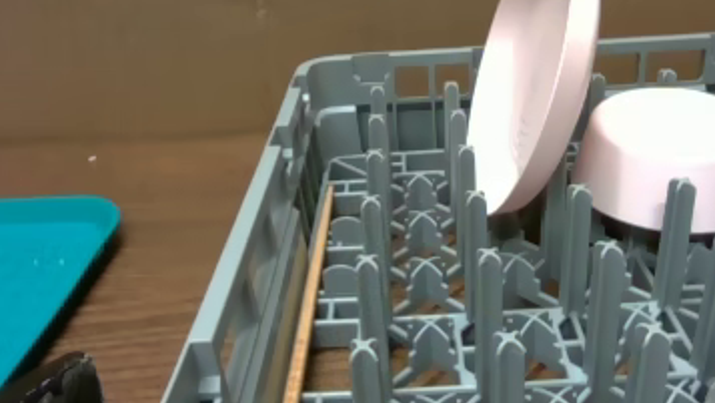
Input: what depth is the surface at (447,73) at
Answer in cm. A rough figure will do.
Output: 53 centimetres
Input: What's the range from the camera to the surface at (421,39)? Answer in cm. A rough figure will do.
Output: 59 centimetres
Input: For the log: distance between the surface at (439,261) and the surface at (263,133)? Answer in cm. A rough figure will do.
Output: 29 centimetres
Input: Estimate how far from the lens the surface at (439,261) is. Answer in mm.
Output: 417 millimetres
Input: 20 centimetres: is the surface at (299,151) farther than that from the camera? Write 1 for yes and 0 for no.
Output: 1
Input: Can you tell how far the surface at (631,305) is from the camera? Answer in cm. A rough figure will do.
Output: 35 centimetres
